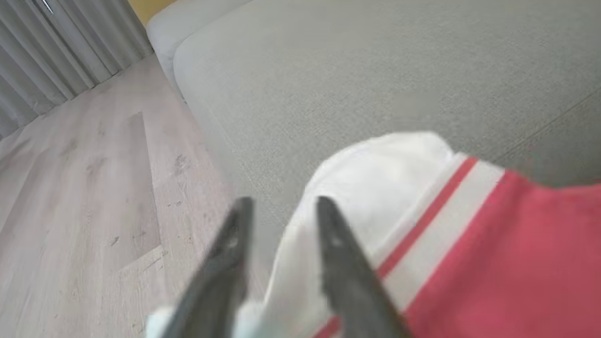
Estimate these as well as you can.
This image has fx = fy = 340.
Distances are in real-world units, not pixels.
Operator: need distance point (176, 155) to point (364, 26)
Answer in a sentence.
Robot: It's about 95.4 cm.
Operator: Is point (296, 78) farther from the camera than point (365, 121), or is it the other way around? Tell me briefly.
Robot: point (296, 78)
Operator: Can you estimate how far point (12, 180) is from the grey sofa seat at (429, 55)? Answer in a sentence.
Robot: It's about 224.3 cm.
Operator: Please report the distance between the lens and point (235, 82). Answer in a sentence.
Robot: It's roughly 61.2 cm from the lens.
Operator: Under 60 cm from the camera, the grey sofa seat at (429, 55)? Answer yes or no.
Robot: Yes
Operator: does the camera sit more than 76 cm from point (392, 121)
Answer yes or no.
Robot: No
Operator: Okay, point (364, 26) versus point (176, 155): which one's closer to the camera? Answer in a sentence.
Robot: The closer one is point (364, 26).
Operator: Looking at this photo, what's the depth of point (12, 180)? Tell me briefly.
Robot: Depth: 178.5 cm.
